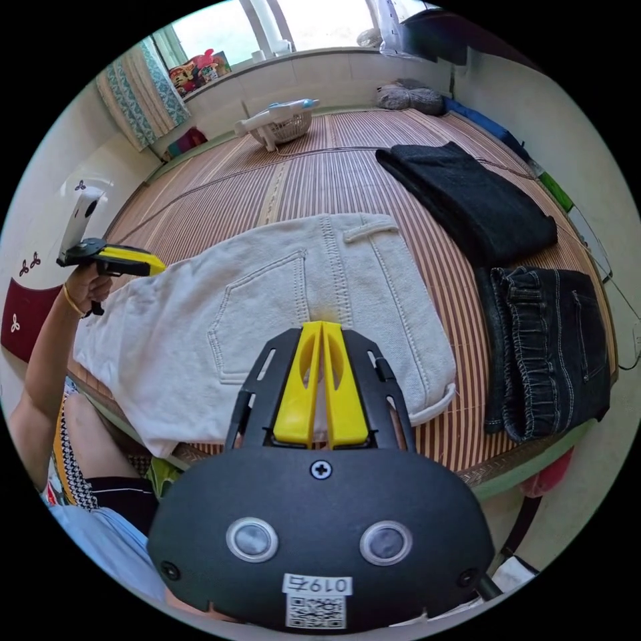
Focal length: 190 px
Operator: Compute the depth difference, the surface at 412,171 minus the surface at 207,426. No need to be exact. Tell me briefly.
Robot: With the surface at 207,426 set to zero depth, the surface at 412,171 sits at 9 cm.
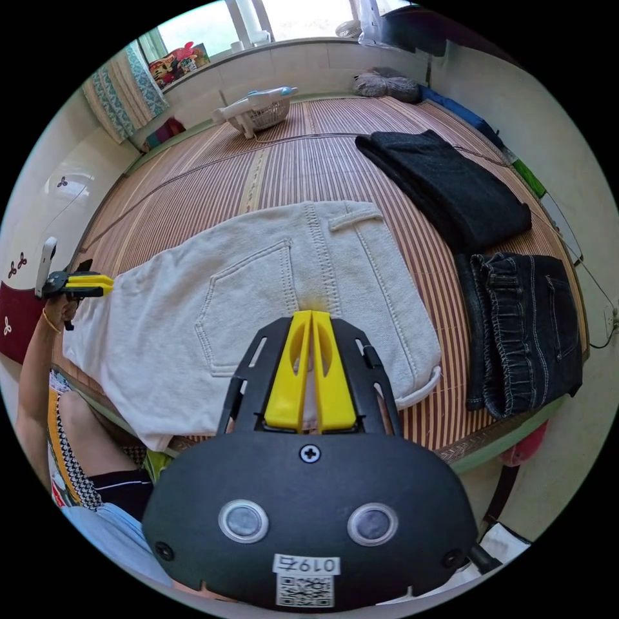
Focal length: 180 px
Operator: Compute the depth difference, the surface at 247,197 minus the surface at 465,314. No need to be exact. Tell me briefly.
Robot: With the surface at 465,314 set to zero depth, the surface at 247,197 sits at 13 cm.
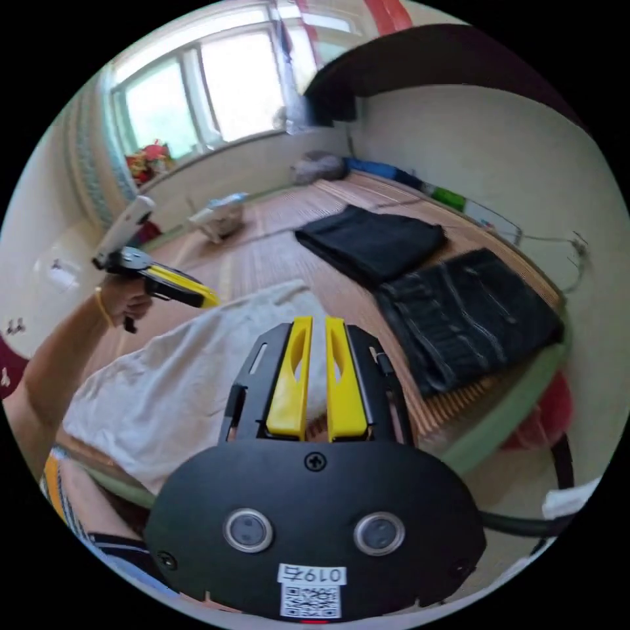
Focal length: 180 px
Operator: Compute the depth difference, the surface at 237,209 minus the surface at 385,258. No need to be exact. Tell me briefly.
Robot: With the surface at 385,258 set to zero depth, the surface at 237,209 sits at 41 cm.
